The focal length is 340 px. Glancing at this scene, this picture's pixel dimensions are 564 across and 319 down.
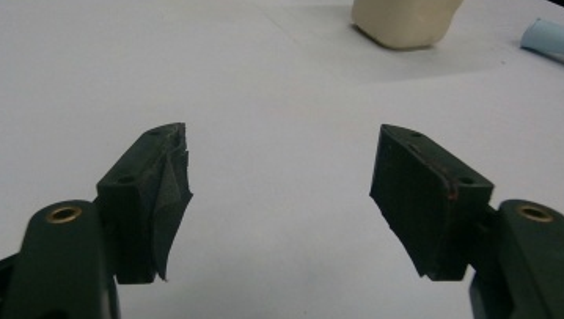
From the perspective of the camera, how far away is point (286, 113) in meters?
0.238

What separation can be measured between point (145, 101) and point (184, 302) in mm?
142

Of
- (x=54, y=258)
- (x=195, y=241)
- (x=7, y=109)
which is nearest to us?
(x=54, y=258)

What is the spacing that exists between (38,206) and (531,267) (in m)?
0.178

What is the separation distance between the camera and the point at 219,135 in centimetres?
20.7

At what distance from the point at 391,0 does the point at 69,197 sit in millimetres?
306

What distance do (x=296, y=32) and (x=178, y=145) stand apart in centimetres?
27.8

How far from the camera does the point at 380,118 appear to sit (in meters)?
0.252

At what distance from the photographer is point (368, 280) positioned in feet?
0.493

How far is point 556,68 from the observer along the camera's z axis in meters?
0.381

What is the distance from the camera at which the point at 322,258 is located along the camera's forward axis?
155 mm

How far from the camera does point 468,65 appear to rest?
351 millimetres

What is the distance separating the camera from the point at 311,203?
0.179 meters

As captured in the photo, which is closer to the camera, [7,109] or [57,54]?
[7,109]

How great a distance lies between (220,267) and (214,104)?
4.89 inches

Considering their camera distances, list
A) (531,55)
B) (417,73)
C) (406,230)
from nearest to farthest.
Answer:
(406,230) < (417,73) < (531,55)

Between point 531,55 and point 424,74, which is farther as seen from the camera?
point 531,55

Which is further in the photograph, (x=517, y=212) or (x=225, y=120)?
(x=225, y=120)

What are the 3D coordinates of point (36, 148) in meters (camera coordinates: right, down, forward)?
(-0.131, -0.006, 0.175)

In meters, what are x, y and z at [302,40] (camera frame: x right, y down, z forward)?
(0.019, -0.116, 0.336)

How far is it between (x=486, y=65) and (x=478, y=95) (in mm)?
75

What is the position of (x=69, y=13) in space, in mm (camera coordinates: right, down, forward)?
(-194, -133, 304)

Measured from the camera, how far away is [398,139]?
0.100 m
